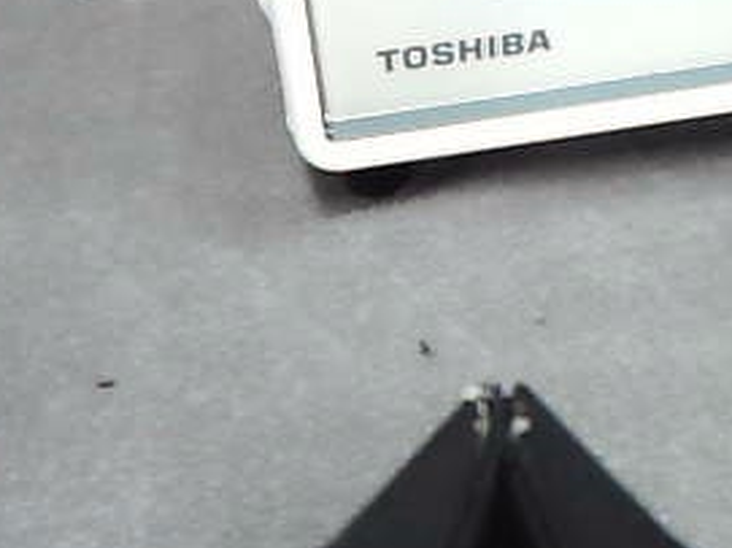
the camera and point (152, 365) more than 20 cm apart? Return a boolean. True
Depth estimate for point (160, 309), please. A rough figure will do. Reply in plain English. Point (160, 309) has a depth from the camera of 30 cm.
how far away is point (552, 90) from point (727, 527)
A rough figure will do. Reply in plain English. Measured in 3D, the distance from point (727, 527) to point (552, 90) is 11 cm.
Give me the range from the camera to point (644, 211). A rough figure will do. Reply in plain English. From where the picture was taken, point (644, 211) is about 31 cm away.
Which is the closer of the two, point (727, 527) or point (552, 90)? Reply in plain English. Checking point (727, 527) against point (552, 90), the one with less depth is point (727, 527).
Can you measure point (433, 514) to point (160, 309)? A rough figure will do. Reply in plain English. The actual distance between point (433, 514) and point (160, 309) is close to 21 cm.
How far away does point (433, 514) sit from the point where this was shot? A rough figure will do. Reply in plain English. The z-distance from the camera to point (433, 514) is 10 cm.
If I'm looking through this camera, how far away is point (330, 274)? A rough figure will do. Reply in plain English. Relative to the camera, point (330, 274) sits at a depth of 30 cm.
